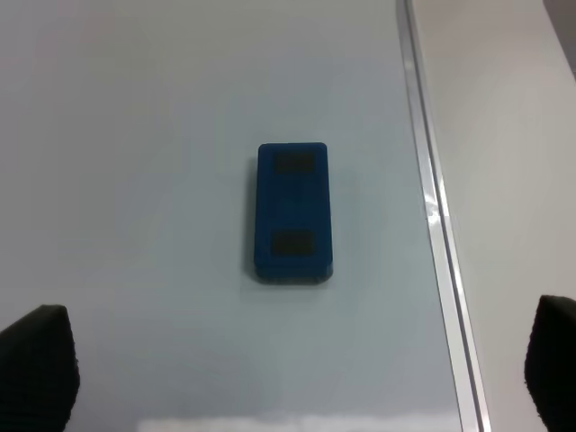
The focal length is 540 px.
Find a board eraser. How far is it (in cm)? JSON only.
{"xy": [294, 213], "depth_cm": 38.3}
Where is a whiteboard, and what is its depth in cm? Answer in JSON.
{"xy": [136, 135], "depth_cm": 47.5}
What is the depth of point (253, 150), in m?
0.463
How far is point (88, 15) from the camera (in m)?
0.567
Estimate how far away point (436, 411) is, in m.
0.336
